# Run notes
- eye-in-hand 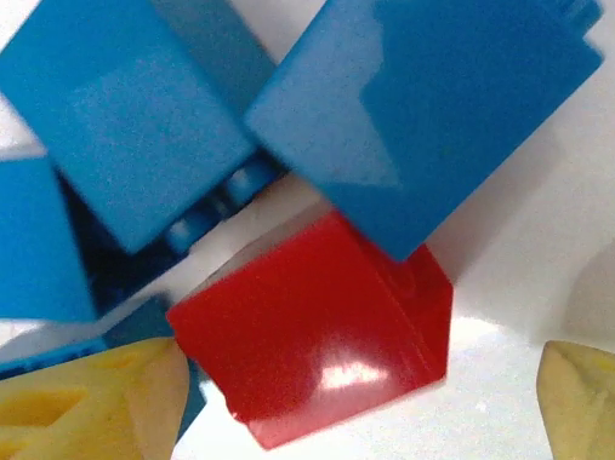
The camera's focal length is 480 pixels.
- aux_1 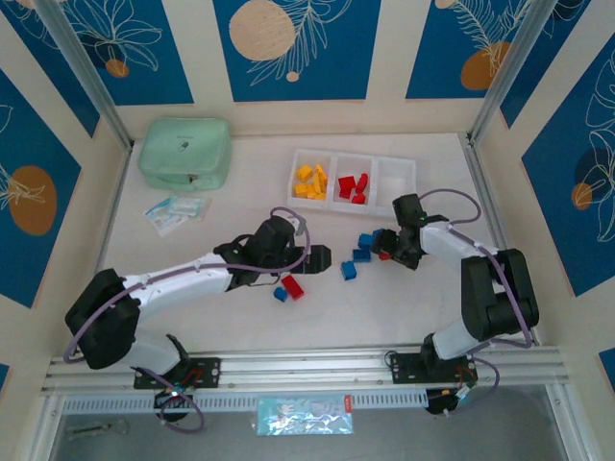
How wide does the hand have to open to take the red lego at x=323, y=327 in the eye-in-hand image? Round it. 3 centimetres
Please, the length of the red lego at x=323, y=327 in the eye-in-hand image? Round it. 5 centimetres
